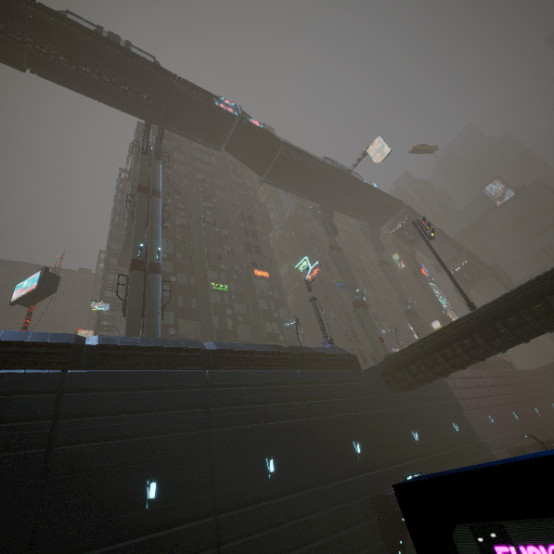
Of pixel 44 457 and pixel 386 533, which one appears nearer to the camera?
pixel 44 457

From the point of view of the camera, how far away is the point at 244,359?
697 inches

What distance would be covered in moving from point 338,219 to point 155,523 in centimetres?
6005

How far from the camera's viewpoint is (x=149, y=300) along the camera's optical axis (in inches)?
816

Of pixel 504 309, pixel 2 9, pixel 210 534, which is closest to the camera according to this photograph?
pixel 210 534

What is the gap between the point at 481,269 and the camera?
53792 millimetres

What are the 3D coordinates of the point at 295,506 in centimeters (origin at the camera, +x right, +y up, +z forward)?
(84, -1052, 1368)

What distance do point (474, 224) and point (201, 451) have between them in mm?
88409

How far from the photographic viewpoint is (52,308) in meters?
67.9

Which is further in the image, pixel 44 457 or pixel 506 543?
pixel 44 457

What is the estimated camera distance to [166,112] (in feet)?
103

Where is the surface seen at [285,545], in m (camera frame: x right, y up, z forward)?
(0.34, -11.28, 12.53)

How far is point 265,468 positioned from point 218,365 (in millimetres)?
5464

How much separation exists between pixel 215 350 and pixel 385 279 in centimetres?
4913

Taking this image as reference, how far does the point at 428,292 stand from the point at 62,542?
2004 inches

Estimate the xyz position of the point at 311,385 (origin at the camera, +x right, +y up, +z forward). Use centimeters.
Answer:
(210, -670, 1840)

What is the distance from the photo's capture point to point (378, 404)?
2060cm

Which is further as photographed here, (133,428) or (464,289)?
(464,289)

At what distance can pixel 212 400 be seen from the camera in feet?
47.6

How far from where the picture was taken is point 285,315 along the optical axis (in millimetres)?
37910

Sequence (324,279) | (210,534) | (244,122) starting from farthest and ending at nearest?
(324,279), (244,122), (210,534)

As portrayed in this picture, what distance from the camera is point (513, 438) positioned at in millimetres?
27471

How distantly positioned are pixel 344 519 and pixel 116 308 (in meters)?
37.3
